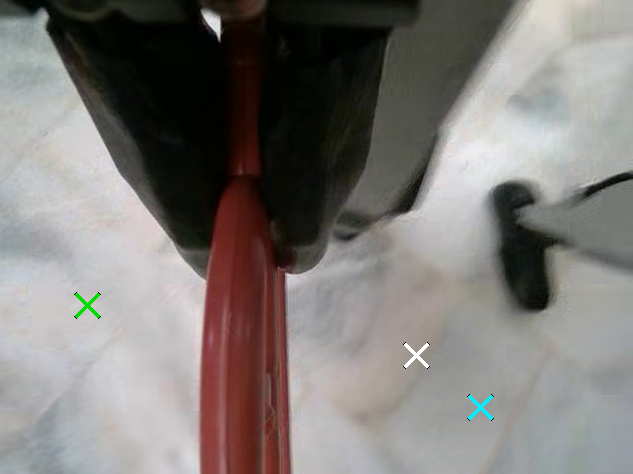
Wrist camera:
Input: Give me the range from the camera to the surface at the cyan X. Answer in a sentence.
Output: In this image, the depth of the surface at the cyan X is roughly 57.7 centimeters.
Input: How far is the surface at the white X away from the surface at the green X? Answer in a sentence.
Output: The straight-line distance between the surface at the white X and the surface at the green X is 51.2 centimeters.
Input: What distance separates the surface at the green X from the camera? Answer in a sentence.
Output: The surface at the green X has a depth from the camera of 62.6 centimeters.
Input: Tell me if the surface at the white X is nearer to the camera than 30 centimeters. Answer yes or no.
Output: No.
